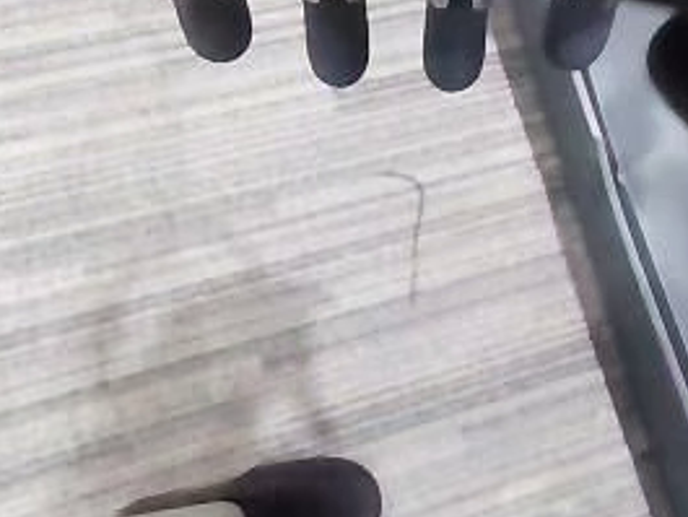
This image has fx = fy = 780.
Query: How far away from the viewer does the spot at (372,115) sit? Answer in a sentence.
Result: Seen from the camera, the spot at (372,115) lies at a depth of 63.0 centimetres.
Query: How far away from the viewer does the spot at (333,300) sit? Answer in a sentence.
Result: Seen from the camera, the spot at (333,300) lies at a depth of 60.1 centimetres.
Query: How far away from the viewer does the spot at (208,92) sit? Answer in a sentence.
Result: Seen from the camera, the spot at (208,92) lies at a depth of 62.6 centimetres.
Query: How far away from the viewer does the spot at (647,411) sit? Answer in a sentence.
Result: Seen from the camera, the spot at (647,411) lies at a depth of 56.3 centimetres.
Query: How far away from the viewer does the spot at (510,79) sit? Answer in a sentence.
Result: Seen from the camera, the spot at (510,79) lies at a depth of 64.0 centimetres.
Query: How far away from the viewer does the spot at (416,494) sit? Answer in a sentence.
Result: Seen from the camera, the spot at (416,494) lies at a depth of 57.6 centimetres.
